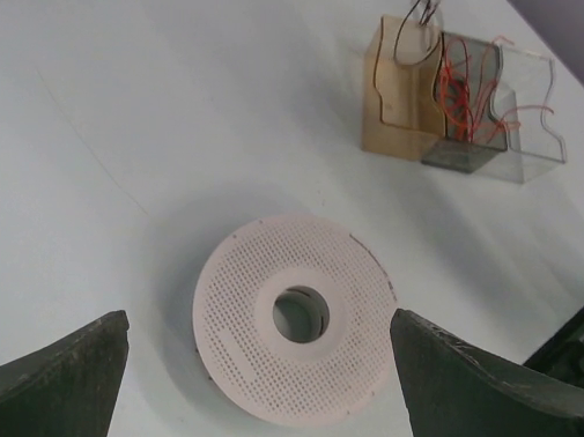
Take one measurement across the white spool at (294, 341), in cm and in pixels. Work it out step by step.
True span ≈ 19.5 cm
Edge pixels: (294, 215), (294, 426)
Span in the image = 426 − 215 = 211 px
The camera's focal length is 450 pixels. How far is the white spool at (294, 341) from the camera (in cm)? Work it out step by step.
Depth = focal length × true span ÷ span in the image = 450 × 19.5 ÷ 211 = 41.6 cm
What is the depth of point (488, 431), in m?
0.086
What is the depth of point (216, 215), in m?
0.501
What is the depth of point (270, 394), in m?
0.393
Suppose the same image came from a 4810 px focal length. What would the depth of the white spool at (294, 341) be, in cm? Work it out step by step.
Depth = focal length × true span ÷ span in the image = 4810 × 19.5 ÷ 211 = 444.5 cm
